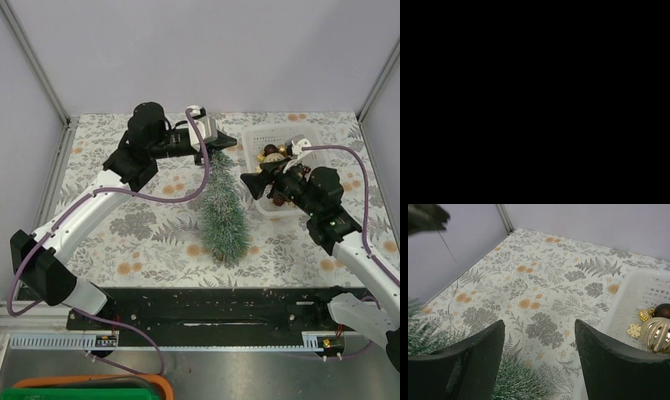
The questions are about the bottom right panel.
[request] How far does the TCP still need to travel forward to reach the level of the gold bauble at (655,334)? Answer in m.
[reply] ~0.075 m
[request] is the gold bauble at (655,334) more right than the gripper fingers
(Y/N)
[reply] Y
